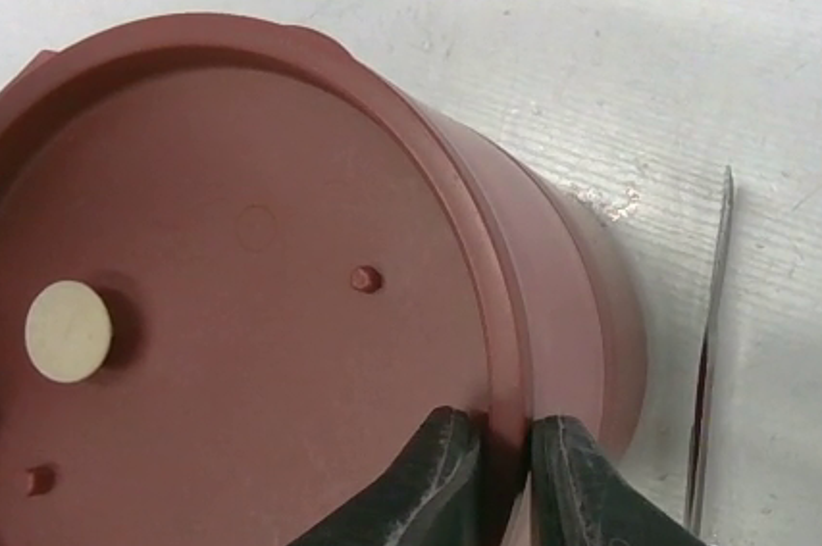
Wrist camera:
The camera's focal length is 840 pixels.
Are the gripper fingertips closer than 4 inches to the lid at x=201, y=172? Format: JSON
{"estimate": true}

